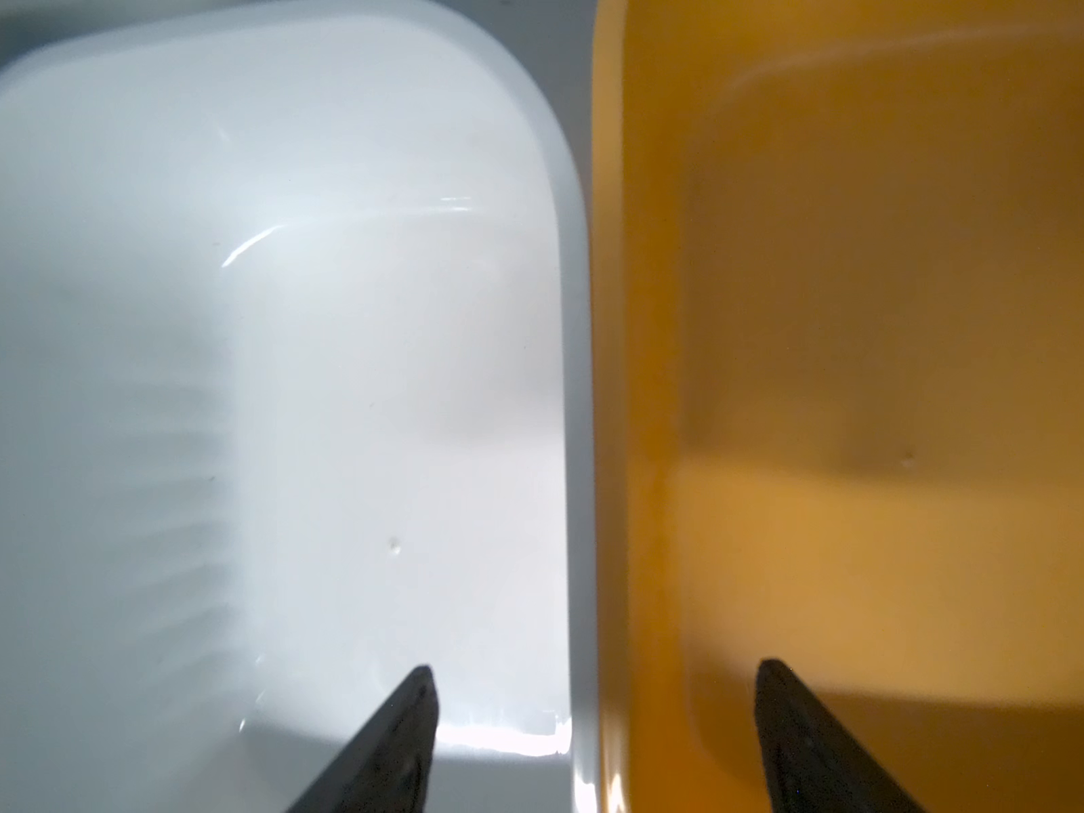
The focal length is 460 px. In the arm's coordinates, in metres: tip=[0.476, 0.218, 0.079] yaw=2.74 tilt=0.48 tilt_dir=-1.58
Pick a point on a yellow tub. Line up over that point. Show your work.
Yellow tub: at (912, 201)
Where the gripper would land: (585, 684)
Gap right in the picture ≈ 0.083 m
Gap up in the picture ≈ 0.107 m
Picture right, in the arm's axes = (cos(yaw), sin(yaw)) = (cos(2.74), sin(2.74)) = (-0.920, 0.391)
Picture up, in the arm's axes = (-sin(yaw), cos(yaw)) = (-0.391, -0.920)
Move = gap right × picture right + gap up × picture up = 0.083 × (-0.920, 0.391) + 0.107 × (-0.391, -0.920) = (-0.118, -0.066) m
New position = tip + move = (0.476, 0.218) + (-0.118, -0.066) = (0.358, 0.152) m
Distance to move = √((-0.118)² + (-0.066)²) = 0.135 m
Lined up to begin with (within 0.02 m)? 0.135 ≥ 0.02, so no
